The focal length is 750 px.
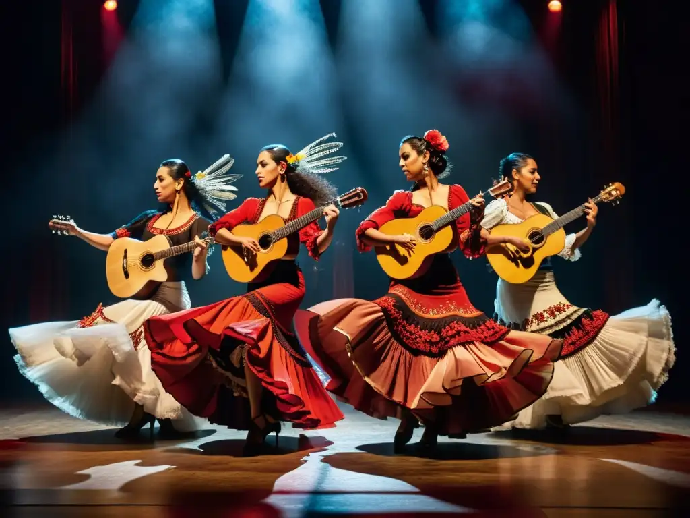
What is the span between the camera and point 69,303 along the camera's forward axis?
244 inches

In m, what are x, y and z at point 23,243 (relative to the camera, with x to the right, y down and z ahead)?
(-2.70, -0.13, 6.31)

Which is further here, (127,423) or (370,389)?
(127,423)

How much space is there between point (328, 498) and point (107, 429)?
2.38 meters

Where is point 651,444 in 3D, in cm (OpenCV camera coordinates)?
(161, 98, 395)

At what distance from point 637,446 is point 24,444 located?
3.25m

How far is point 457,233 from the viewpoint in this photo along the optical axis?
3.80 meters

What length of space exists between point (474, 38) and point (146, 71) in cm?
272

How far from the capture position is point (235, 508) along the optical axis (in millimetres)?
2613

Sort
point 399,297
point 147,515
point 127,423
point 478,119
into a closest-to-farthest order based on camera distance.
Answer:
point 147,515 < point 399,297 < point 127,423 < point 478,119

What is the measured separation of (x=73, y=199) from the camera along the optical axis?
6.08 metres

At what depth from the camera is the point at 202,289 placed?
6.44 m

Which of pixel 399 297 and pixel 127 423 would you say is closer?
pixel 399 297

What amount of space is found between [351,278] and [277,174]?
85.3 inches

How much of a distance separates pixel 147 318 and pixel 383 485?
1732 millimetres

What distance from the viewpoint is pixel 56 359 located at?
428 cm

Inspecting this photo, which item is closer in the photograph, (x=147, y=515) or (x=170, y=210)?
(x=147, y=515)

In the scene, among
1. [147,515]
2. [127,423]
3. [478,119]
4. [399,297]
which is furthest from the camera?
[478,119]

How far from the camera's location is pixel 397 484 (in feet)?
9.79

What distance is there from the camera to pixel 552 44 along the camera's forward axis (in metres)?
5.98

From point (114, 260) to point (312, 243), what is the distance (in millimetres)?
1405

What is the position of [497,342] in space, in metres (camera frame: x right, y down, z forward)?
(0.72, 0.40, 3.53)

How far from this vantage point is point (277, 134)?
632 centimetres
